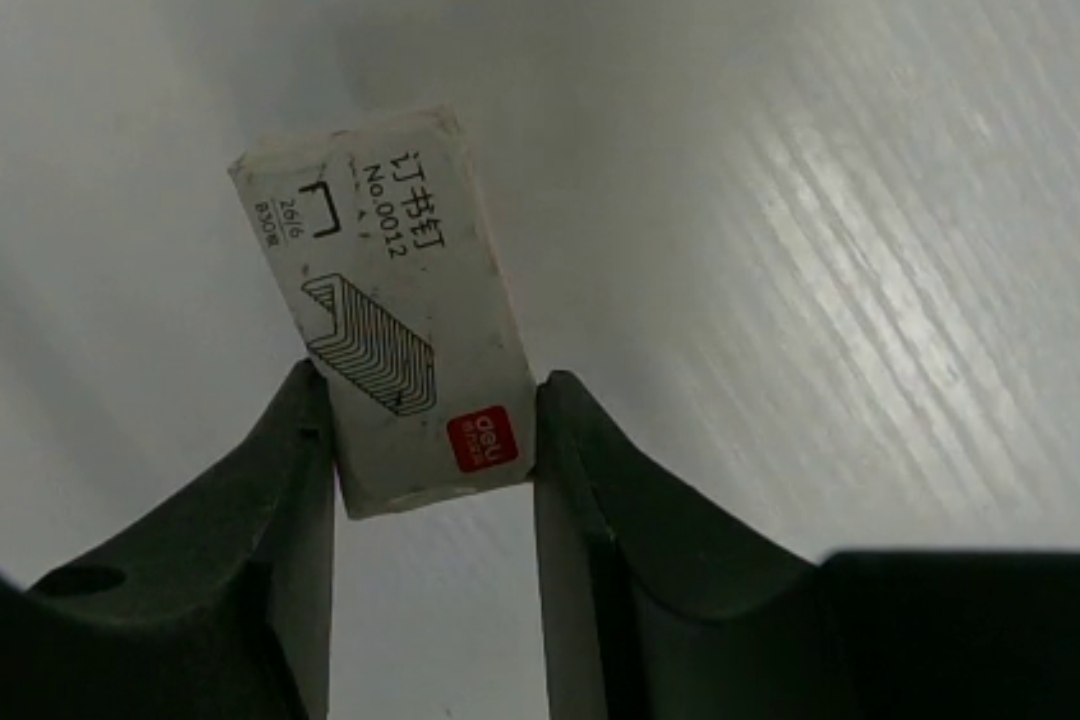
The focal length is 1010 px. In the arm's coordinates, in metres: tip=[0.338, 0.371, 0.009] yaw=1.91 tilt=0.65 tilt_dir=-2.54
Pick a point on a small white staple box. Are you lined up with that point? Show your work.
Small white staple box: pixel (386, 302)
Spot straight below the gripper: (441, 388)
Offset right in the image ≈ -0.005 m
Offset up in the image ≈ 0.017 m
Image right, in the arm's axes = (cos(yaw), sin(yaw)) = (cos(1.91), sin(1.91)) = (-0.333, 0.943)
Image up, in the arm's axes = (-sin(yaw), cos(yaw)) = (-0.943, -0.333)
Move = offset right × image right + offset up × image up = -0.005 × (-0.333, 0.943) + 0.017 × (-0.943, -0.333) = (-0.014, -0.010) m
Target = tip + move = (0.338, 0.371) + (-0.014, -0.010) = (0.324, 0.361) m
Distance to move = √((-0.014)² + (-0.010)²) = 0.017 m
Lined up (within 0.02 m)? 0.017 < 0.02, so yes
